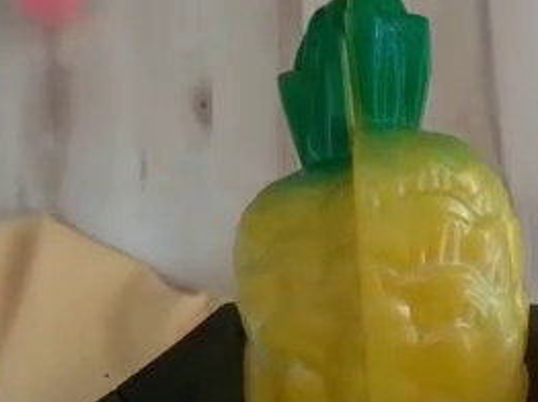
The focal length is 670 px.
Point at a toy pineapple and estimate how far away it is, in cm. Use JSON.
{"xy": [376, 251], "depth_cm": 8.7}
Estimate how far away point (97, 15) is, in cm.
31.4
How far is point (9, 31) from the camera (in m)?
0.309
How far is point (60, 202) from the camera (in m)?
0.307
